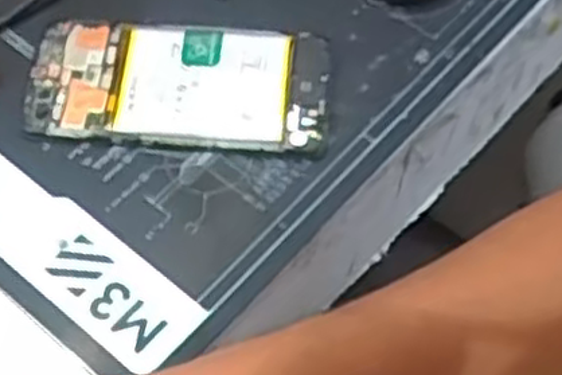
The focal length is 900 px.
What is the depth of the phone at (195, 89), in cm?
44.8
